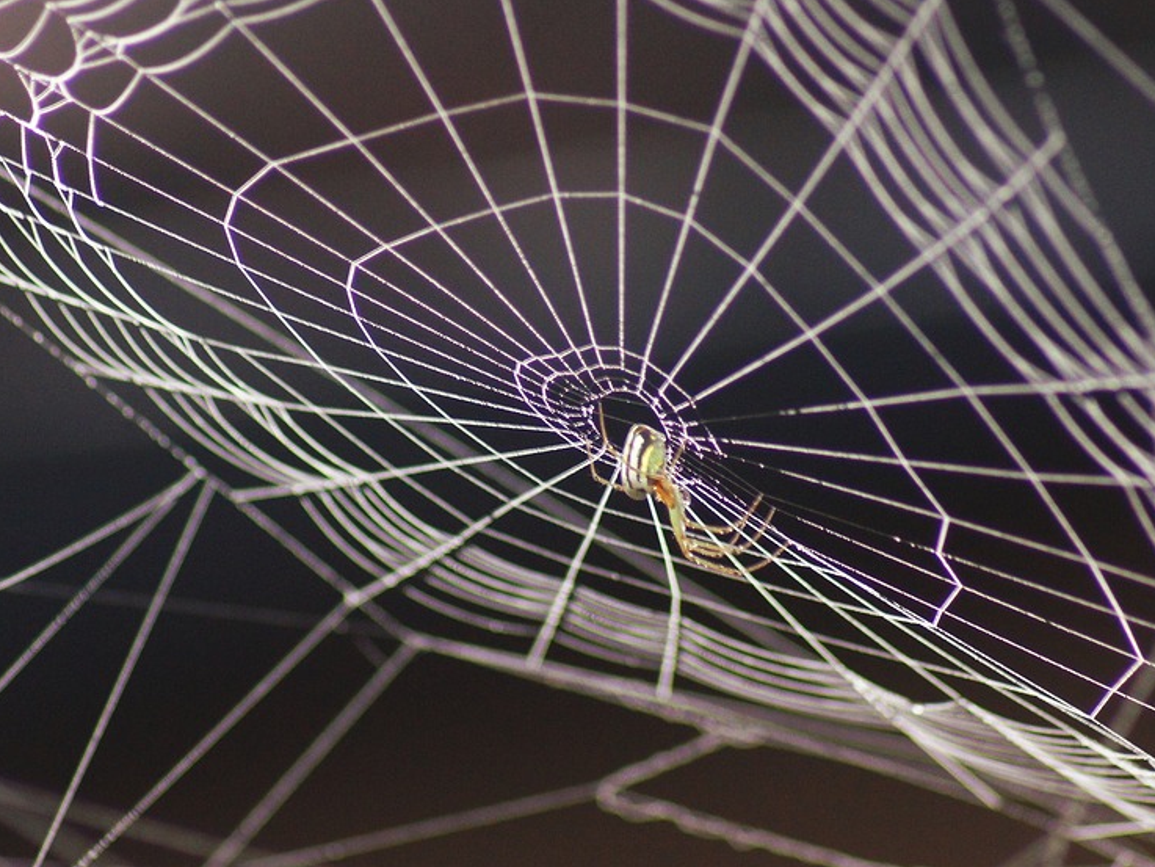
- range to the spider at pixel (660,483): 13.6 centimetres
